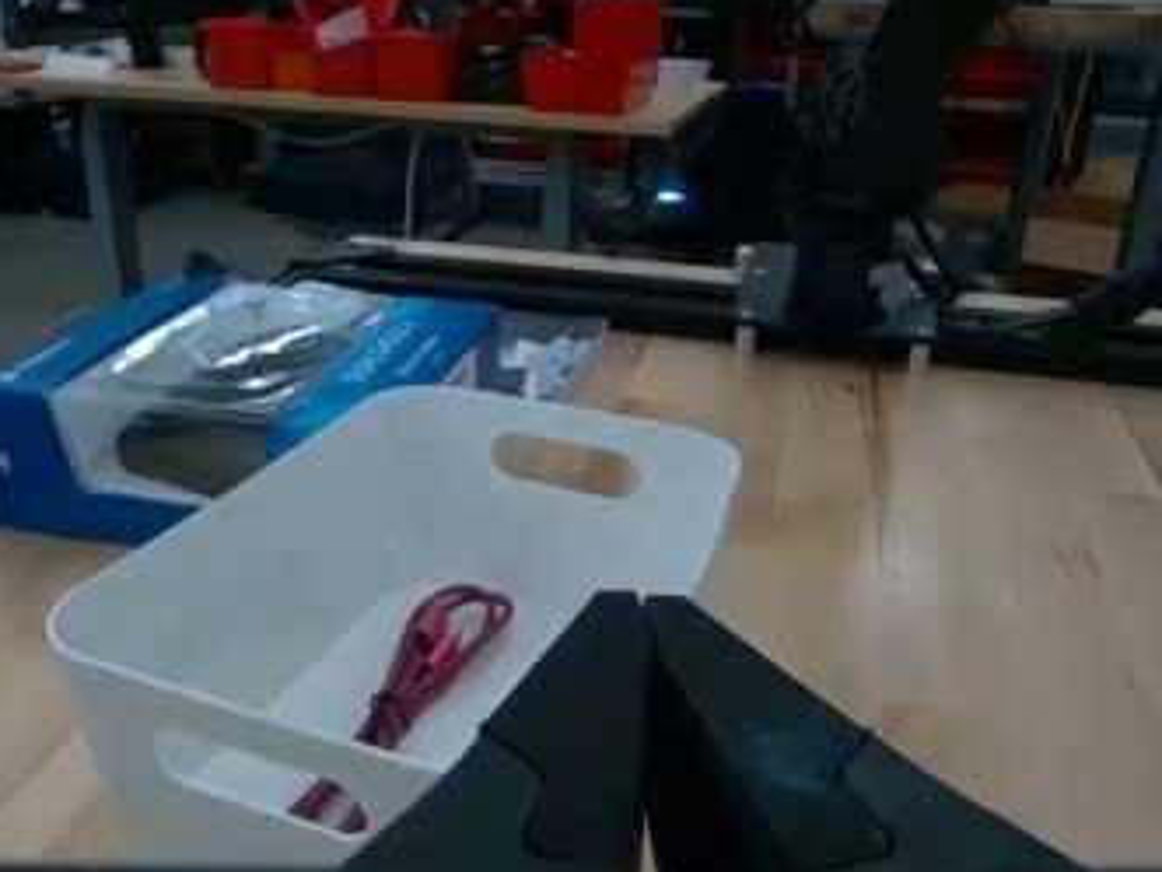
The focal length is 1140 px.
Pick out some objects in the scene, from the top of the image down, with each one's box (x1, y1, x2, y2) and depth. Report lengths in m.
red storage bin: [200, 18, 276, 91]; 2.475 m
red storage bin: [371, 28, 458, 102]; 2.291 m
red storage bin: [312, 42, 374, 98]; 2.344 m
red storage bin: [522, 49, 651, 116]; 2.219 m
white plastic bin: [49, 389, 738, 868]; 0.345 m
red cable bundle: [290, 585, 514, 833]; 0.391 m

